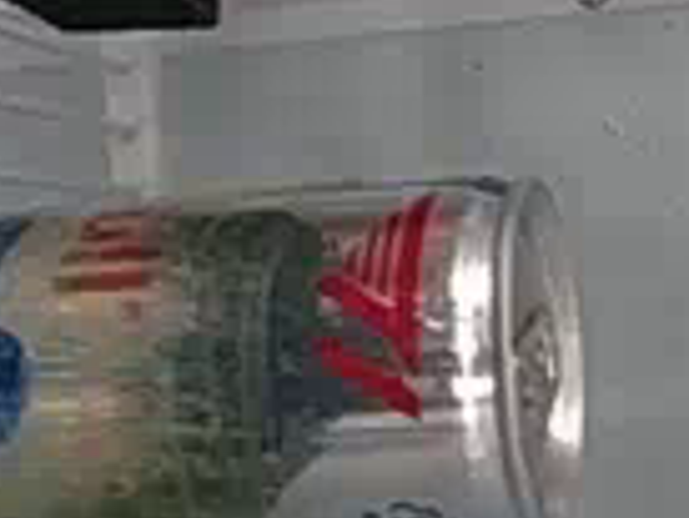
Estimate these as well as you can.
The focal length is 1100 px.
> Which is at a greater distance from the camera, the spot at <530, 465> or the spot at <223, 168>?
The spot at <223, 168>.
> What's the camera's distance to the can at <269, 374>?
Around 5.6 in.
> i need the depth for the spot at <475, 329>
Around 5.3 in.
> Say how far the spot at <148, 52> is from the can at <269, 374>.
Around 8.3 in.
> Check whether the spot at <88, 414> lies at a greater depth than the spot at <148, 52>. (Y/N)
N.
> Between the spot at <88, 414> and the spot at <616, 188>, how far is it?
Around 7.3 in.
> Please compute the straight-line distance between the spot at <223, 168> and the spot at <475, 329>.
Around 8.2 in.
